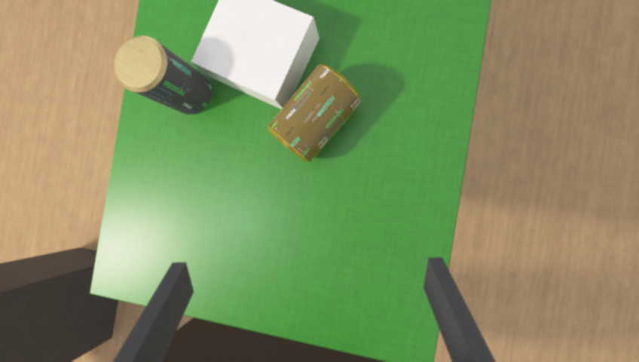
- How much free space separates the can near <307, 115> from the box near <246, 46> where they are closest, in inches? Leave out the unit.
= 0.3
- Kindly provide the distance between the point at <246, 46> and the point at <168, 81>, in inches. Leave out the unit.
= 4.2
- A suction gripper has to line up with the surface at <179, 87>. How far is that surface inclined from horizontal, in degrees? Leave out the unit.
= 90
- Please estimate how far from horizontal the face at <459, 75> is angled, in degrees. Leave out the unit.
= 0
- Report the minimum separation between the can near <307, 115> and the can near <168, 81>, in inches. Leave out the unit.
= 4.4
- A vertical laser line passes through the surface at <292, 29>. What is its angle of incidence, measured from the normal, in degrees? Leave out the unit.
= 0
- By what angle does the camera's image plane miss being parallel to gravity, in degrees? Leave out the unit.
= 82
